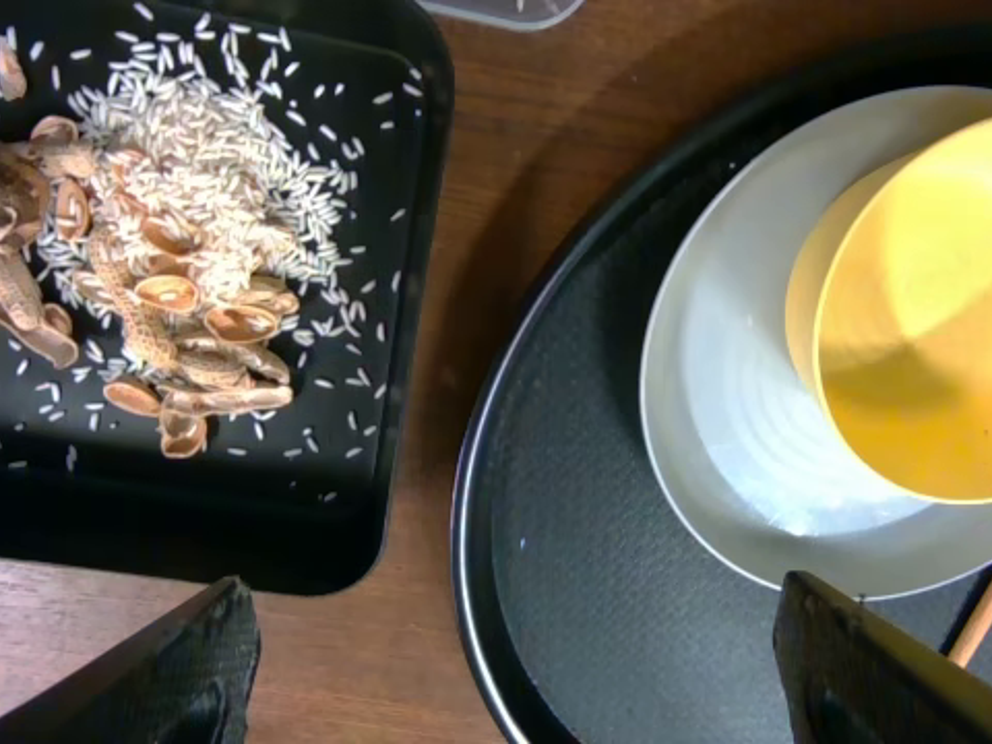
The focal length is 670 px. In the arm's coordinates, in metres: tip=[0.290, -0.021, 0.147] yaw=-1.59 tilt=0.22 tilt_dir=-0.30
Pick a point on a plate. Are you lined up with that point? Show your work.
Plate: pixel (780, 503)
Going straight down, the gripper lands at: (495, 374)
Gap right in the picture ~ 0.114 m
Gap up in the picture ~ -0.058 m
Picture right, in the arm's axes = (cos(yaw), sin(yaw)) = (cos(-1.59), sin(-1.59)) = (-0.019, -1.000)
Picture up, in the arm's axes = (-sin(yaw), cos(yaw)) = (1.000, -0.019)
Move = gap right * picture right + gap up * picture up = 0.114 * (-0.019, -1.000) + (-0.058) * (1.000, -0.019) = (-0.060, -0.113) m
Target = tip + move = (0.290, -0.021) + (-0.060, -0.113) = (0.230, -0.134) m
Length of the move = sqrt((-0.060)**2 + (-0.113)**2) = 0.128 m
Lined up (within 0.02 m)? 0.128 >= 0.02, so no
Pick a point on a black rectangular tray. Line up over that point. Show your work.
Black rectangular tray: pixel (205, 517)
Going straight down, the gripper lands at: (495, 374)
Gap right in the picture ~ -0.108 m
Gap up in the picture ~ -0.059 m
Picture right, in the arm's axes = (cos(yaw), sin(yaw)) = (cos(-1.59), sin(-1.59)) = (-0.019, -1.000)
Picture up, in the arm's axes = (-sin(yaw), cos(yaw)) = (1.000, -0.019)
Move = gap right * picture right + gap up * picture up = -0.108 * (-0.019, -1.000) + (-0.059) * (1.000, -0.019) = (-0.057, 0.109) m
Target = tip + move = (0.290, -0.021) + (-0.057, 0.109) = (0.233, 0.088) m
Length of the move = sqrt((-0.057)**2 + 0.109**2) = 0.123 m
Lined up before moving (within 0.02 m)? 0.123 >= 0.02, so no
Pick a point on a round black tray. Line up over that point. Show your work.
Round black tray: pixel (614, 629)
Going straight down, the gripper lands at: (495, 374)
Gap right in the picture ~ 0.051 m
Gap up in the picture ~ -0.117 m
Picture right, in the arm's axes = (cos(yaw), sin(yaw)) = (cos(-1.59), sin(-1.59)) = (-0.019, -1.000)
Picture up, in the arm's axes = (-sin(yaw), cos(yaw)) = (1.000, -0.019)
Move = gap right * picture right + gap up * picture up = 0.051 * (-0.019, -1.000) + (-0.117) * (1.000, -0.019) = (-0.118, -0.049) m
Target = tip + move = (0.290, -0.021) + (-0.118, -0.049) = (0.172, -0.070) m
Length of the move = sqrt((-0.118)**2 + (-0.049)**2) = 0.128 m
Lined up before moving (within 0.02 m)? 0.128 >= 0.02, so no
